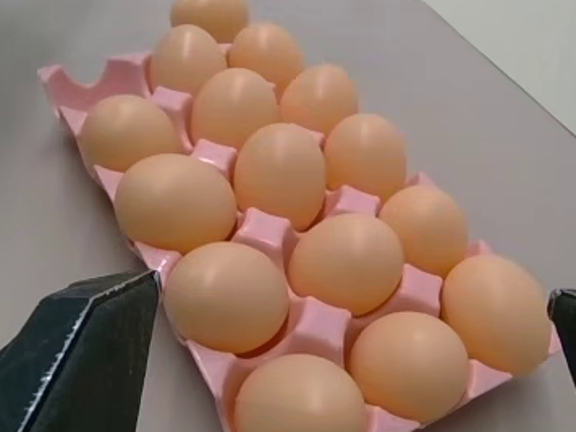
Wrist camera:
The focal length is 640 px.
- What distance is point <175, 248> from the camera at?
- Roughly 239 millimetres.
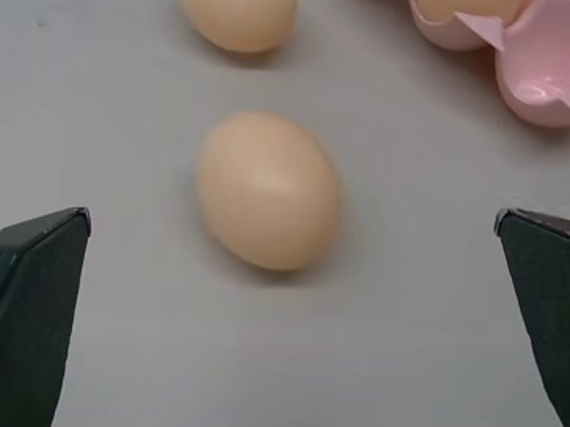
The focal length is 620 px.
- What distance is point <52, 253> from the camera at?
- Roughly 81 millimetres.
